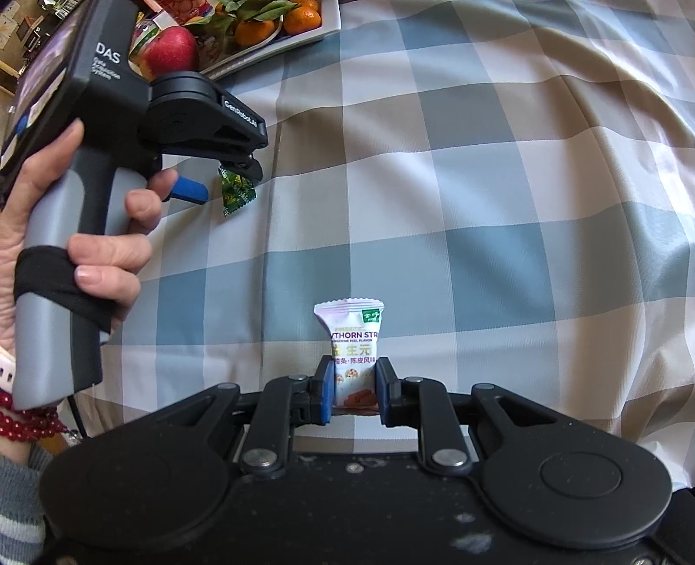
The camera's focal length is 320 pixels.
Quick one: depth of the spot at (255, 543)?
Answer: Roughly 0.034 metres from the viewpoint.
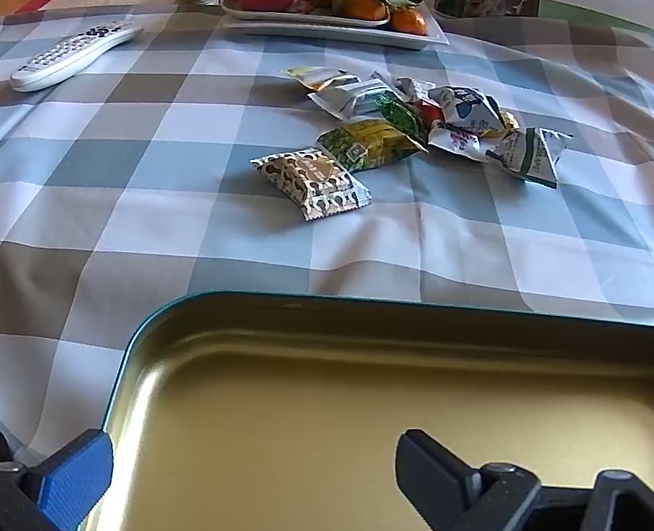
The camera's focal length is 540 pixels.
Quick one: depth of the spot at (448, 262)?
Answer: Roughly 0.309 metres from the viewpoint.
